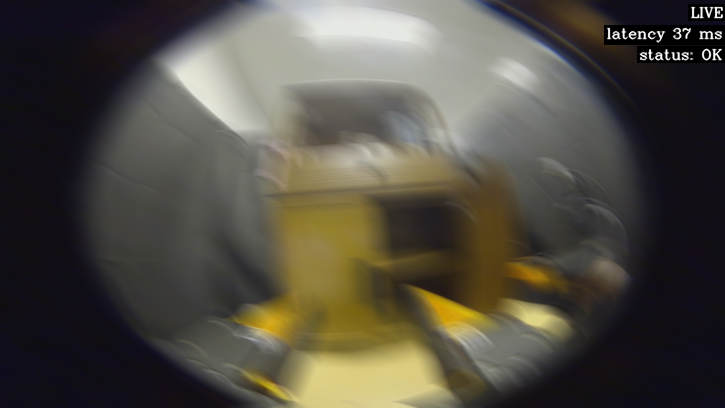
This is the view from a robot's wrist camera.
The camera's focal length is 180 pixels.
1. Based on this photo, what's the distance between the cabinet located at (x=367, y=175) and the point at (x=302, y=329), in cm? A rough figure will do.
49 cm
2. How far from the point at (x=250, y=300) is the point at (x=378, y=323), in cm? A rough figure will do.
89 cm
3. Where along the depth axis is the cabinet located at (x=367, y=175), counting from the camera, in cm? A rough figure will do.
54 cm
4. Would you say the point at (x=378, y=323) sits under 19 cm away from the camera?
no
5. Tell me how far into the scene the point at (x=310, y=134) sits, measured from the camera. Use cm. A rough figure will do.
101 cm
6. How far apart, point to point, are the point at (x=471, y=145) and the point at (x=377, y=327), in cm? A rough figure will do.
146 cm
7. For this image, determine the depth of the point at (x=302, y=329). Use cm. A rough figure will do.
10 cm
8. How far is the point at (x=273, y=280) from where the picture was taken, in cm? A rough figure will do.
95 cm
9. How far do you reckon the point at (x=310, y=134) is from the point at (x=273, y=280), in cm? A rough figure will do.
106 cm
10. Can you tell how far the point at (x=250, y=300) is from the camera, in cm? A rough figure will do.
85 cm
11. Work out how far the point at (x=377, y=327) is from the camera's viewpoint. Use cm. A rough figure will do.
46 cm
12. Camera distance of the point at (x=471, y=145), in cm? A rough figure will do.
116 cm
